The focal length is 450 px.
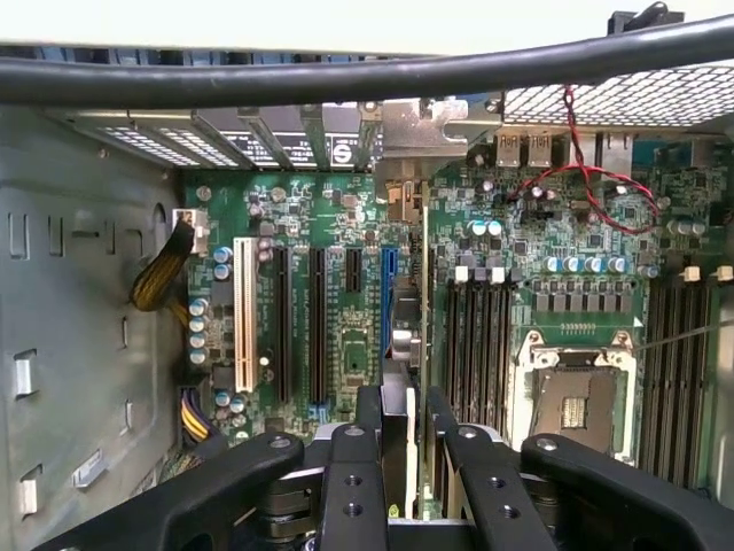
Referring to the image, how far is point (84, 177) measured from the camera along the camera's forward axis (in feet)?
0.55

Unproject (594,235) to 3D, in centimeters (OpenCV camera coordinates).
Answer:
(13.6, -2.7, 26.7)

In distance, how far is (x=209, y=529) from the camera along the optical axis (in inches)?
3.31

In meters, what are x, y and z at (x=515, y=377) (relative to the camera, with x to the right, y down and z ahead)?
(0.090, 0.058, 0.271)

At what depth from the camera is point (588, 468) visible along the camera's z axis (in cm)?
9.3

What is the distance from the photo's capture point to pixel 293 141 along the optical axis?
189mm

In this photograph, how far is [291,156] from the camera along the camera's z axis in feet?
0.72

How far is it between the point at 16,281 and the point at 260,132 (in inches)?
3.70

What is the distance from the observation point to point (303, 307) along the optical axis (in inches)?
10.30

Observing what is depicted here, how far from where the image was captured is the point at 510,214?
26.5cm

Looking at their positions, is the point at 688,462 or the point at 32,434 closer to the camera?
the point at 32,434

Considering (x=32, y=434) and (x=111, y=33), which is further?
(x=32, y=434)

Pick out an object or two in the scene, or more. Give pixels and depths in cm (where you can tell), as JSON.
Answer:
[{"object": "empty processor socket", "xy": [578, 403], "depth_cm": 27.4}, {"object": "black cable", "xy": [344, 74]}, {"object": "gpu", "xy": [422, 299]}]

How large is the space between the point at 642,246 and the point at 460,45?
0.724ft

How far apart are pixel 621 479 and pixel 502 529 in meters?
0.03

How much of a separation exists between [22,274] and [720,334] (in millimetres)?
357

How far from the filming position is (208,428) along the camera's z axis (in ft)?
0.73
